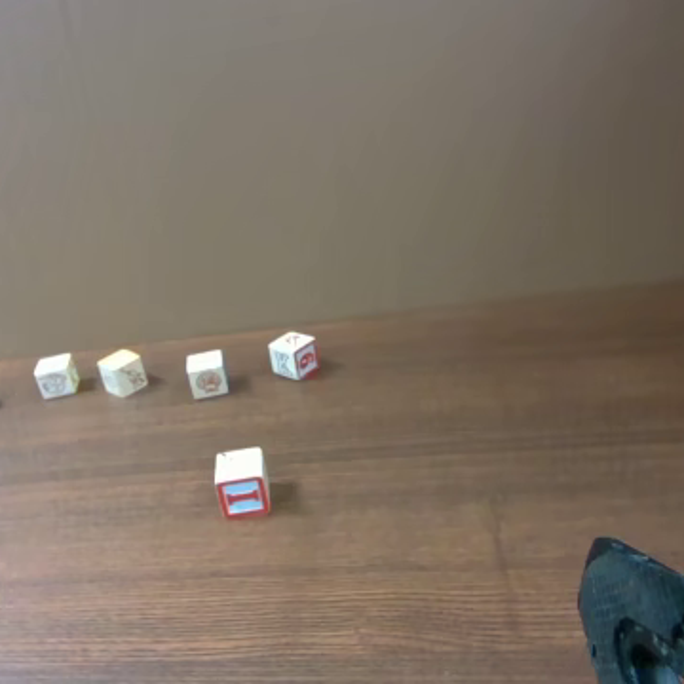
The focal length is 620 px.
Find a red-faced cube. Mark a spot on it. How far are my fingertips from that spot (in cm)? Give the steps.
Where the fingertips would meet: at (283, 567), depth ≈ 9.5 cm
Red-faced cube: at (293, 350), depth ≈ 51.8 cm
Ahead = object depth - fingertip depth = 51.8 - 9.5 = 42.3 cm
Right of the fingertips ≈ 0.8 cm
Down from the fingertips ≈ -2.7 cm
Straight-line distance = √(ahead² + right² + down²) = √(42.3² + 0.8² + (-2.7)²) = 42.4 cm
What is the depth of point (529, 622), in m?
0.285
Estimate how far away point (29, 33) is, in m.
0.525
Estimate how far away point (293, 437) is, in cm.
45.2
